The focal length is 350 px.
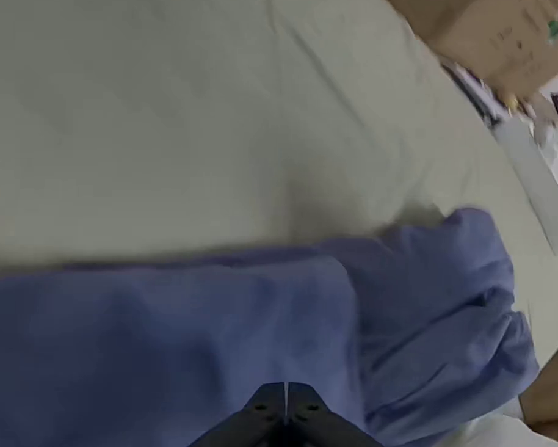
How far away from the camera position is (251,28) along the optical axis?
1.016ft

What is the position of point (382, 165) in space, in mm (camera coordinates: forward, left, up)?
(306, -94, 53)

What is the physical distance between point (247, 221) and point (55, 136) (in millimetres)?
125

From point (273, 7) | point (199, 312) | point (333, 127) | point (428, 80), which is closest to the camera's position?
point (199, 312)

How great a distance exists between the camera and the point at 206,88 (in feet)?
0.790

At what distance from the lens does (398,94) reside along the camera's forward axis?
0.401 meters

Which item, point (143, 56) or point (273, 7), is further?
point (273, 7)

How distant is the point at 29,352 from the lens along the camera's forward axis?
111 millimetres

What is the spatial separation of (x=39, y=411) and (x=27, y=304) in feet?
0.146

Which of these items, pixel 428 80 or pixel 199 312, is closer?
pixel 199 312

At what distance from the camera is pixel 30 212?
14.3 cm

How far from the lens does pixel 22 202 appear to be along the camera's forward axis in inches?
5.64

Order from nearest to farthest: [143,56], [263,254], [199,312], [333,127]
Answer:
[199,312]
[263,254]
[143,56]
[333,127]

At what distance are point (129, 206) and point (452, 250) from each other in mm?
215

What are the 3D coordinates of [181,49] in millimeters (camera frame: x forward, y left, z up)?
(248, 78, 139)

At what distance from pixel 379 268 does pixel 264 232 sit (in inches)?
3.05

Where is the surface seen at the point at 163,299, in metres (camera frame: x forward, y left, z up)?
(0.147, 0.052, -0.034)

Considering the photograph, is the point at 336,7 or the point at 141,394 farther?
the point at 336,7

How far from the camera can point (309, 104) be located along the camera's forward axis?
0.293 meters

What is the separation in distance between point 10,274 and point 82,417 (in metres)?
0.071

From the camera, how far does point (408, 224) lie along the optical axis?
28.8 centimetres

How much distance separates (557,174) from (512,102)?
0.354 meters

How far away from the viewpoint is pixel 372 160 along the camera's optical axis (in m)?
0.301
